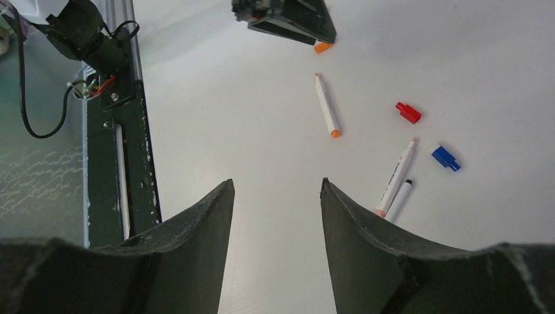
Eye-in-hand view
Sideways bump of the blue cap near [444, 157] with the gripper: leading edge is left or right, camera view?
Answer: right
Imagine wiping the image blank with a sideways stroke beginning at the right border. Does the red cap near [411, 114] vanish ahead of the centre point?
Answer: yes
